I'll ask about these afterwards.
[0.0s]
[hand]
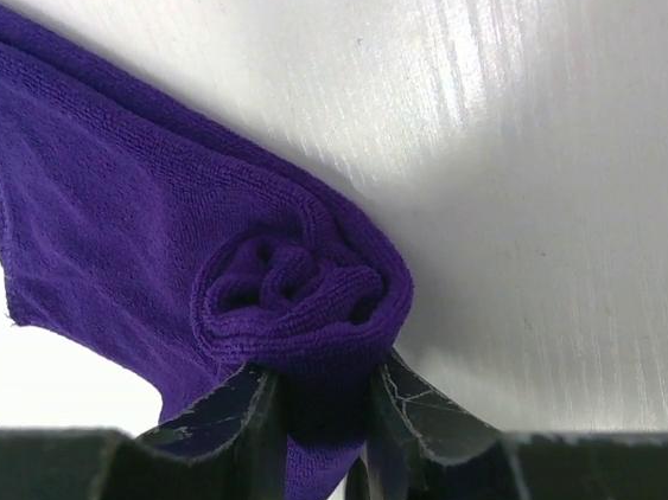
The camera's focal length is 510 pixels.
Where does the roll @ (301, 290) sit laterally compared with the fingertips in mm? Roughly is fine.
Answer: About 7 millimetres to the left, I think.
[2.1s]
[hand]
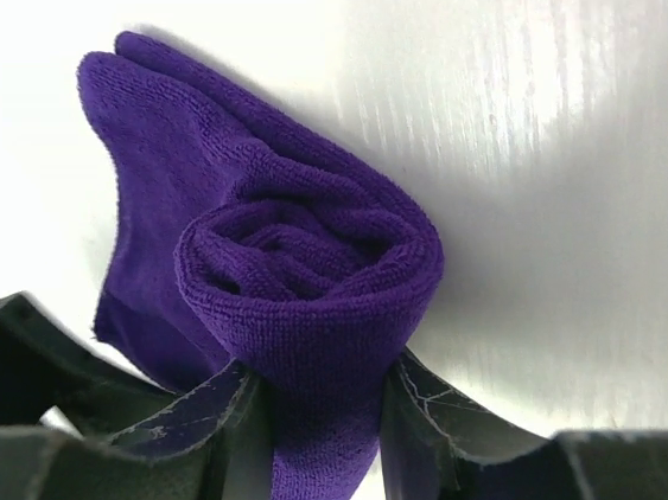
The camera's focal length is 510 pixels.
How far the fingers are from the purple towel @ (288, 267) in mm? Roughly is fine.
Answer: About 31 millimetres straight-line.
